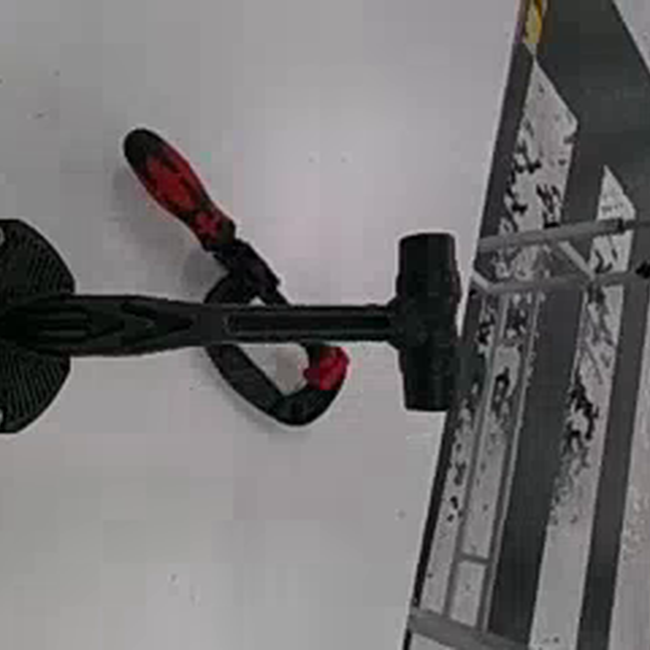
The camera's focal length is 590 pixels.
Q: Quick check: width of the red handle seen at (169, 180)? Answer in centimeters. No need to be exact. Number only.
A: 2
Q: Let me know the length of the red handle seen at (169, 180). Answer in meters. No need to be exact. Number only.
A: 0.08
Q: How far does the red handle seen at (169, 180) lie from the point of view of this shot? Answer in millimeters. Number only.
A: 299
